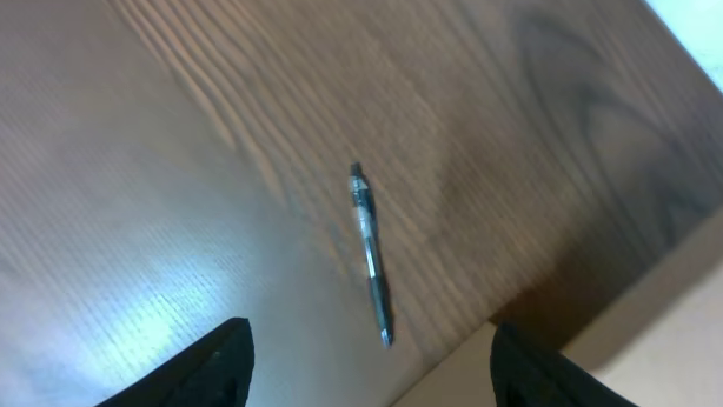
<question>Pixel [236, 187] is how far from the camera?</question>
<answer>297 mm</answer>
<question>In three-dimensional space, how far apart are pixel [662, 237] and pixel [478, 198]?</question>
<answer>165 mm</answer>
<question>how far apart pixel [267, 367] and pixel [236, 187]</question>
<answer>141 mm</answer>
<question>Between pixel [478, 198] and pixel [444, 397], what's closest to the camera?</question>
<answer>pixel [444, 397]</answer>
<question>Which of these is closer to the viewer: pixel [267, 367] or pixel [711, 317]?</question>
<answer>pixel [711, 317]</answer>
